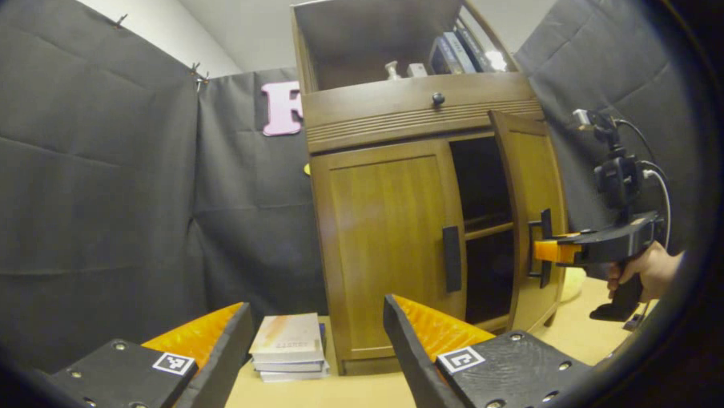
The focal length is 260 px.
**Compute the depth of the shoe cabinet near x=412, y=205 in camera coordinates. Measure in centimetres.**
42.5 centimetres

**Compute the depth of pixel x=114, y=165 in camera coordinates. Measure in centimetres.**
53.6 centimetres

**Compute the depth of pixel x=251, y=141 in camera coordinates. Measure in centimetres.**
97.3 centimetres

